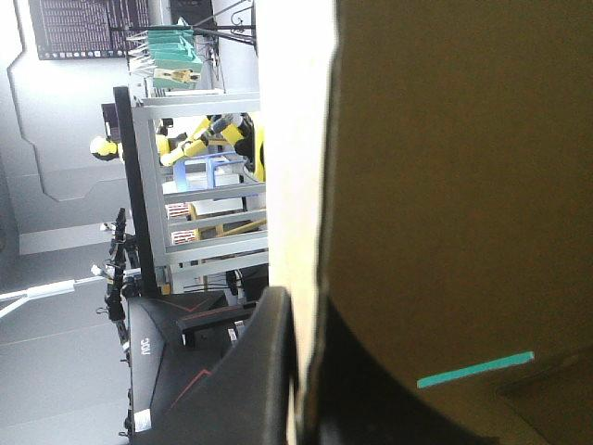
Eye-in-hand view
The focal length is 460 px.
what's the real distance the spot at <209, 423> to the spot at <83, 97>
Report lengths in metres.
About 4.75m.
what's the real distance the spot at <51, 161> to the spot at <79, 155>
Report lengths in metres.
About 0.25m.
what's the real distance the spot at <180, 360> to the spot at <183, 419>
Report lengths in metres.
About 3.25m.
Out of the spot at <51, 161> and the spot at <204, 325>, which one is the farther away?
The spot at <51, 161>.
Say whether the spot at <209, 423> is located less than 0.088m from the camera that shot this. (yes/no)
Yes.
